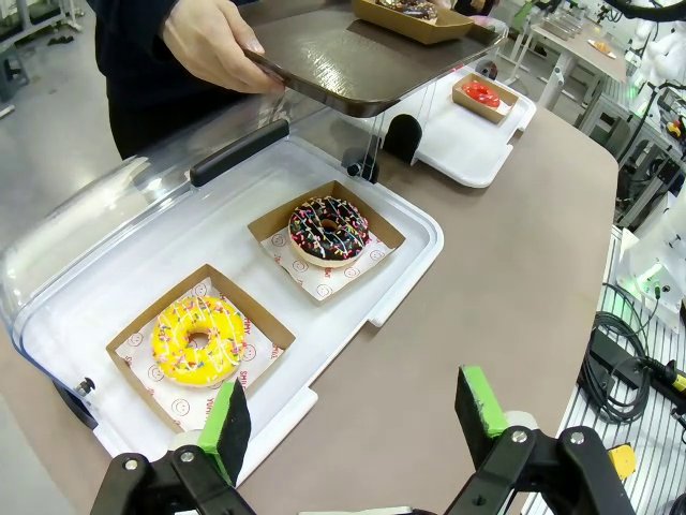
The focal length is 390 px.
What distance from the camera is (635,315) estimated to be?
0.691 metres

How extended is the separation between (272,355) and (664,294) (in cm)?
88.9

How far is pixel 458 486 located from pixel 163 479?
0.342 metres

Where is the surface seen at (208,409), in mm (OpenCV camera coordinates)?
(-126, 138, 335)

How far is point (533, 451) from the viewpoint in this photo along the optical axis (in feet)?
0.284

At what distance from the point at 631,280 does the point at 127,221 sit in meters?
0.973

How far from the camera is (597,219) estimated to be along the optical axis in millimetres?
626

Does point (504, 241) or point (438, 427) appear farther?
point (504, 241)

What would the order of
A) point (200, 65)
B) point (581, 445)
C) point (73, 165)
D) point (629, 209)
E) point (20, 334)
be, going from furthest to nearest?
point (629, 209) → point (73, 165) → point (200, 65) → point (20, 334) → point (581, 445)

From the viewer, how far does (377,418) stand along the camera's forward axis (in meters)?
0.367

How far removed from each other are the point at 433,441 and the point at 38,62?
3.999 meters

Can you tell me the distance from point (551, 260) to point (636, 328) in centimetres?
38.4

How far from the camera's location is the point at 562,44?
1.574 m

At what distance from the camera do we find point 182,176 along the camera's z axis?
25.6 cm

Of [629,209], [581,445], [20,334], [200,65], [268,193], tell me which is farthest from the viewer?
[629,209]

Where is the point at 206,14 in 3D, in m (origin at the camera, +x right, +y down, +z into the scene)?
(-0.118, -0.216, 0.275)

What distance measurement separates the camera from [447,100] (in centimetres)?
75.5

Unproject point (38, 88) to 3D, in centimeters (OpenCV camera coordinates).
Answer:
(-237.7, -136.4, 213.3)

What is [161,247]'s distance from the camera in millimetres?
437

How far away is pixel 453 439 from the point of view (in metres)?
0.363

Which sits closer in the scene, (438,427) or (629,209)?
(438,427)

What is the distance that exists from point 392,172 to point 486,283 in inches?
8.84

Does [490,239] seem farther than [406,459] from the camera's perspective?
Yes
